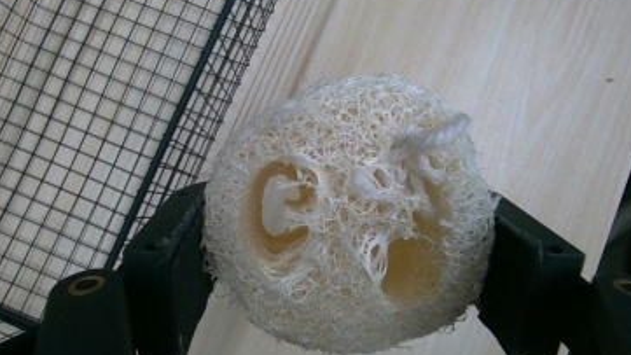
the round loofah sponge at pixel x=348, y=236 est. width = 5.0 cm.
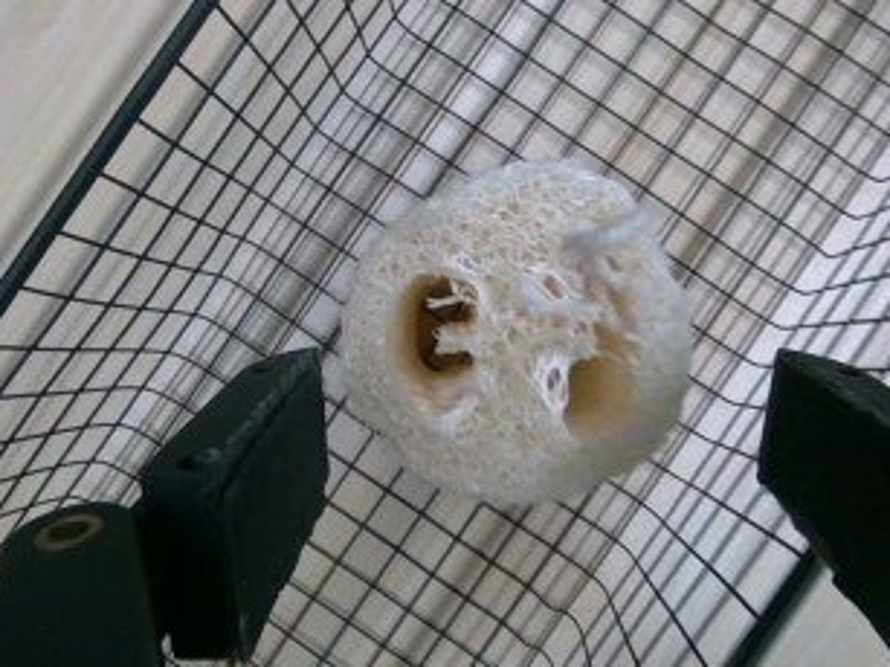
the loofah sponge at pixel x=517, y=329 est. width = 5.8 cm.
